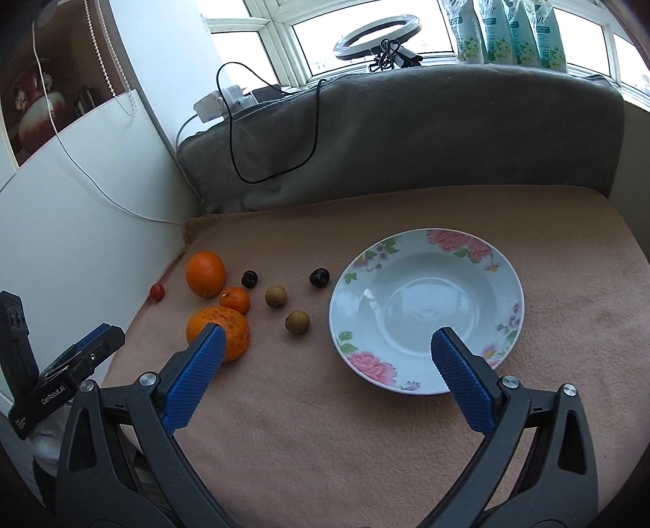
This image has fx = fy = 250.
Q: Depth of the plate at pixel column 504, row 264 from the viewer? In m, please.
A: approximately 0.193 m
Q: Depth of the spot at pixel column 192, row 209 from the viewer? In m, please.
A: approximately 0.515 m
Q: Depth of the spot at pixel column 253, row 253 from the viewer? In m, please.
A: approximately 0.396 m
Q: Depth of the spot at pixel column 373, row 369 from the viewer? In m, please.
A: approximately 0.179 m
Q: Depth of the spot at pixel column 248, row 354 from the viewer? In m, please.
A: approximately 0.256 m
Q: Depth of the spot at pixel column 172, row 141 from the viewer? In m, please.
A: approximately 0.431 m
